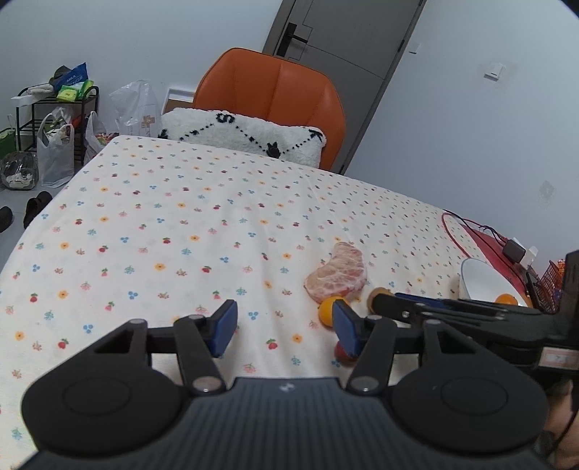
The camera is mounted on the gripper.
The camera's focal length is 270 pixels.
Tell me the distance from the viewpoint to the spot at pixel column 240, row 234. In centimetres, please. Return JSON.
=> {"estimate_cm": 25.2}
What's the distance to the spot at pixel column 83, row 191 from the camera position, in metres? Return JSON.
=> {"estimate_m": 0.216}
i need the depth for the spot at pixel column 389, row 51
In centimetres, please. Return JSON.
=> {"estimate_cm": 141.2}
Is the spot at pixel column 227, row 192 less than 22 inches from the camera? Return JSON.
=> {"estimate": true}
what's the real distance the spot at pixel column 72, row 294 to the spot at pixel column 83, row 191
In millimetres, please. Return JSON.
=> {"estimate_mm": 131}
